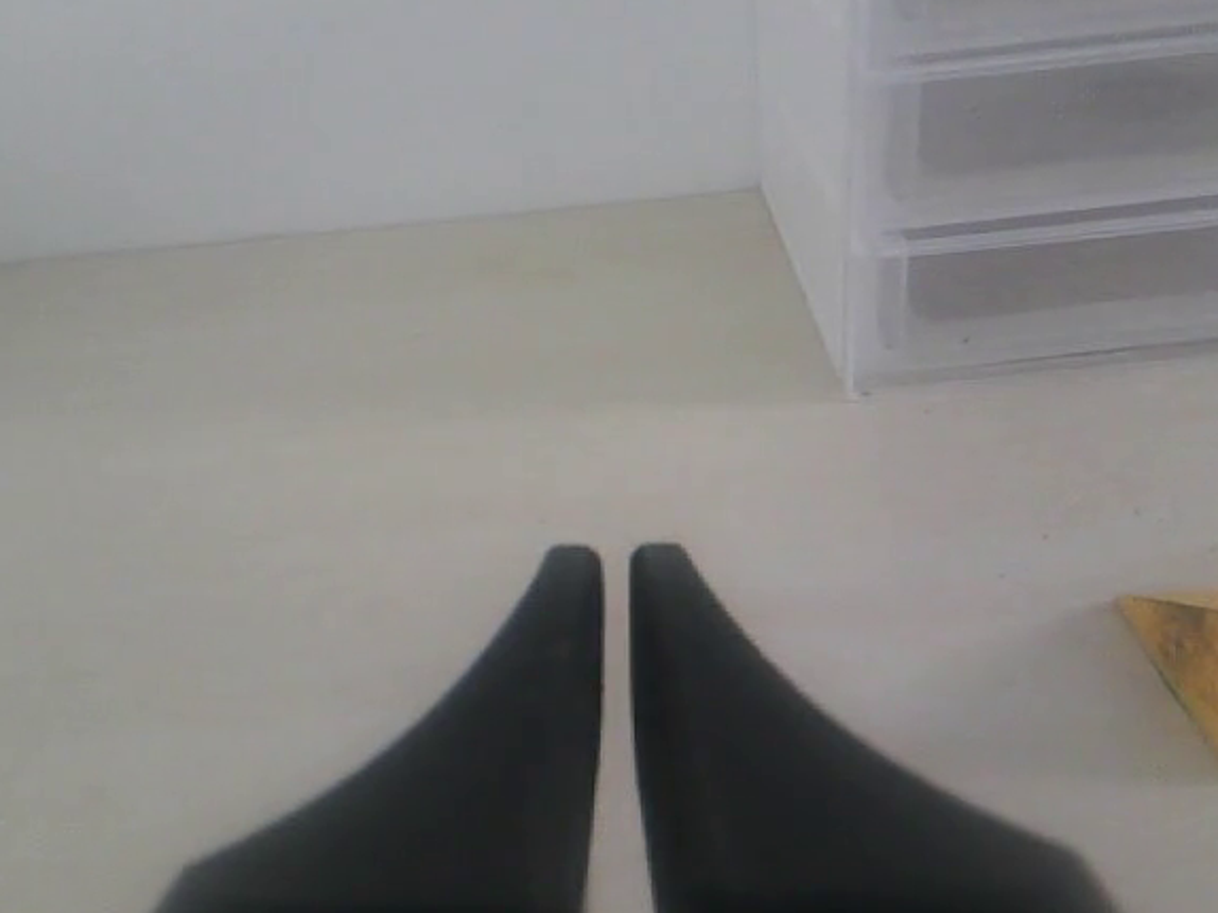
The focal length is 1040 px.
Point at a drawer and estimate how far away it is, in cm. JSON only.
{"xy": [1021, 143], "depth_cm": 41.9}
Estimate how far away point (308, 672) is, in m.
0.364
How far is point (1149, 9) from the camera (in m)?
0.388
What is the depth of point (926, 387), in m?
0.477
